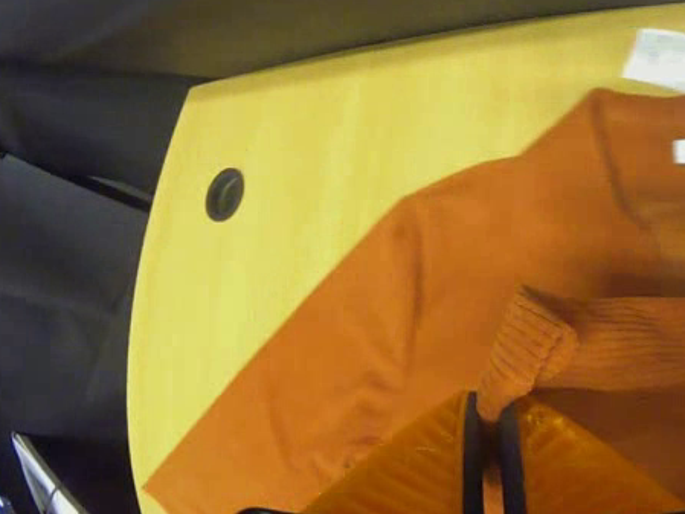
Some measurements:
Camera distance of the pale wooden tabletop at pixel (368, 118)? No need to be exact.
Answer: about 0.37 m
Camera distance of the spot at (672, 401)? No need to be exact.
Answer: about 0.19 m
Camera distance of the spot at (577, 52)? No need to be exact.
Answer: about 0.27 m
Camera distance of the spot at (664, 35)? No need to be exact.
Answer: about 0.23 m
